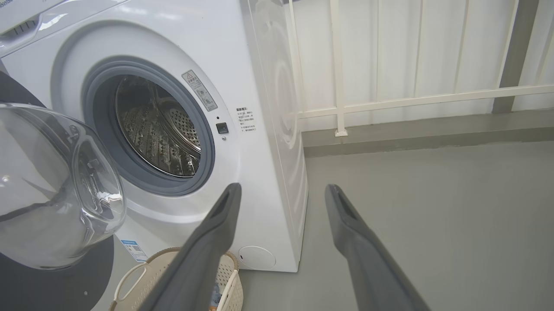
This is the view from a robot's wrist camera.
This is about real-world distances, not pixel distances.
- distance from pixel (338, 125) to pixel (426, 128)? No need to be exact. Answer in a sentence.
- In the real scene, pixel (338, 125) and pixel (426, 128) are separated by 18 inches, point to point.
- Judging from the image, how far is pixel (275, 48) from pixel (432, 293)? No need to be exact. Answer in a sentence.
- The distance of pixel (275, 48) from pixel (432, 293) is about 27 inches.
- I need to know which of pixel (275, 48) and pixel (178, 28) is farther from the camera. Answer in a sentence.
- For pixel (275, 48) versus pixel (178, 28), the deeper object is pixel (275, 48).
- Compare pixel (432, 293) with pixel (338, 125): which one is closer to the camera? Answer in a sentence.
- Measured from the camera, the closer of pixel (432, 293) and pixel (338, 125) is pixel (432, 293).
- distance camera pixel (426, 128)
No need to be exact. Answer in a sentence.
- The image puts pixel (426, 128) at a depth of 45 inches.
